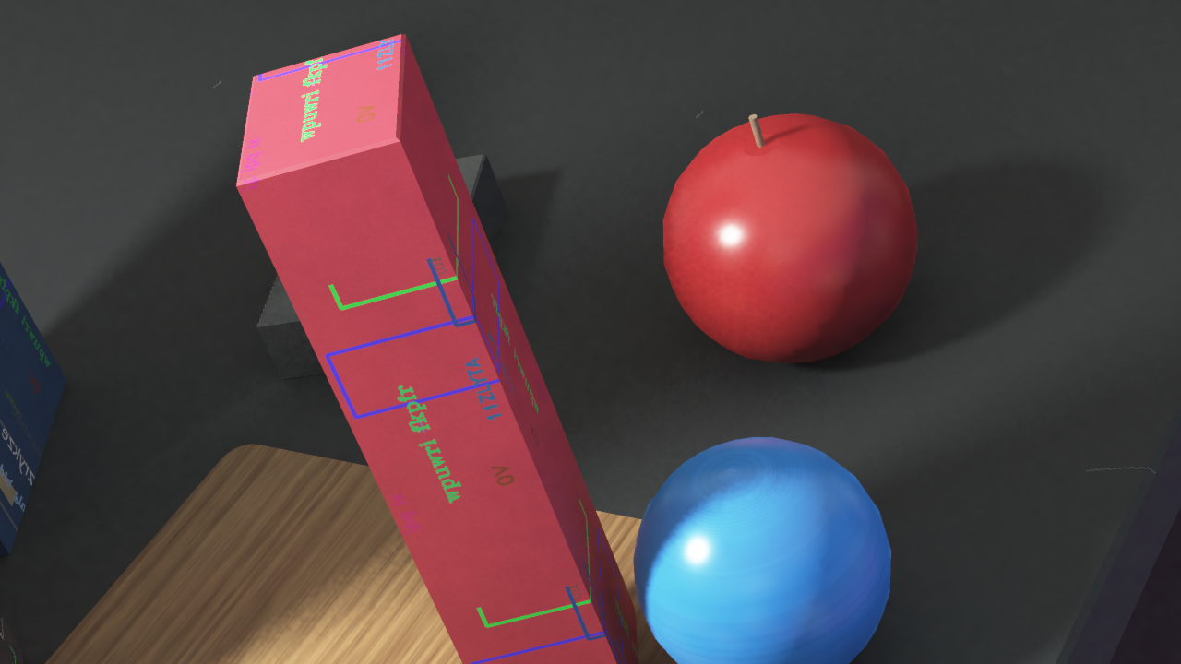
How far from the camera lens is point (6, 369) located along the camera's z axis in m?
0.771

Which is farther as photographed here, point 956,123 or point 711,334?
point 956,123

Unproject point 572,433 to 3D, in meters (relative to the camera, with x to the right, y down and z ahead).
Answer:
(-0.006, 0.032, 0.710)

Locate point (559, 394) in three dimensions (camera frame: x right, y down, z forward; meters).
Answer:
(-0.010, 0.020, 0.728)

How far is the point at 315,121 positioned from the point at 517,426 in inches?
3.48

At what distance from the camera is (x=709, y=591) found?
1.836 feet

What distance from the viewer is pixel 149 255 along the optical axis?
2.845 ft

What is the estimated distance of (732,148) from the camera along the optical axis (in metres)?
0.678

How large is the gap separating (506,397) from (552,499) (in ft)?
0.120

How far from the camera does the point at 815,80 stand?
2.711 feet

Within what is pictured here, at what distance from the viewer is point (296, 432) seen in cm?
75.2

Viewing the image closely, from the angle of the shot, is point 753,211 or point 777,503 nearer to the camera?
point 777,503

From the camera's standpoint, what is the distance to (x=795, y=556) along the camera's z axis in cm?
55.7

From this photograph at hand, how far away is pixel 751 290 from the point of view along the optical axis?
66.3 centimetres

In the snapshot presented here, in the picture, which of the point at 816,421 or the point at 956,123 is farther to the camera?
the point at 956,123

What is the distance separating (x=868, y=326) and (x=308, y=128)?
0.766 feet

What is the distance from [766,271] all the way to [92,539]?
24.3 cm

